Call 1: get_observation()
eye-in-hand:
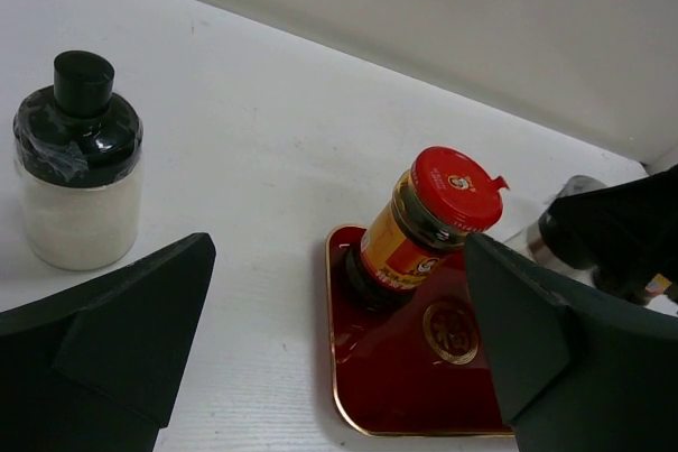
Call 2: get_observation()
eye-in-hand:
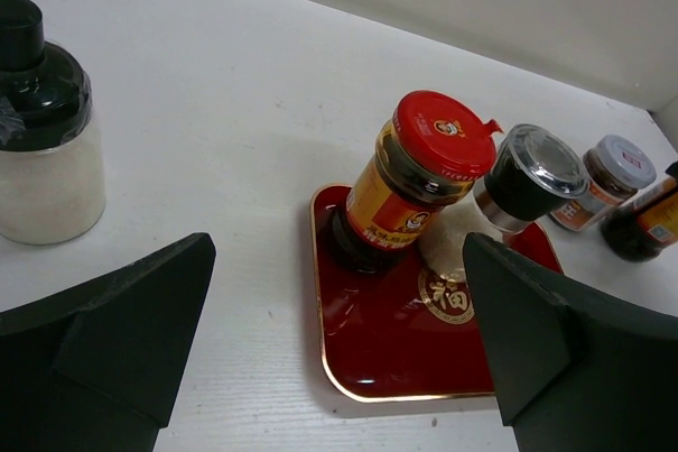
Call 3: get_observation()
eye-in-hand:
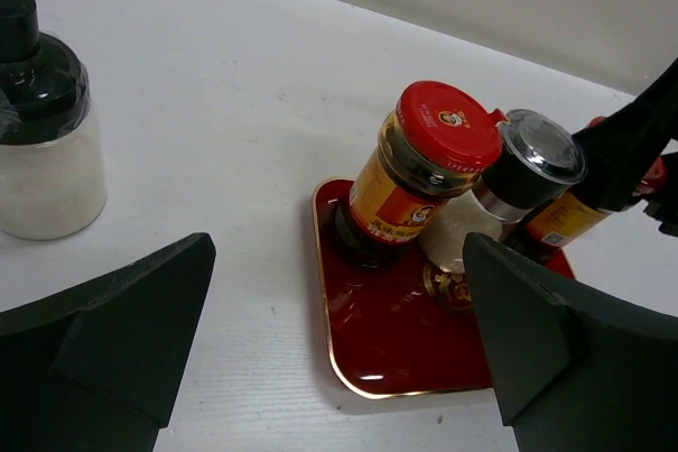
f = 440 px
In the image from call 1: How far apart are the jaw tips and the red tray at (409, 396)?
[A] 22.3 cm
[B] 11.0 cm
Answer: [A]
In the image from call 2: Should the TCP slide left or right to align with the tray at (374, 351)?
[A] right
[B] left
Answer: [A]
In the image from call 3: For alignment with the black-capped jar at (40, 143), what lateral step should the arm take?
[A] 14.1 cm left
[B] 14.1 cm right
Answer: [A]
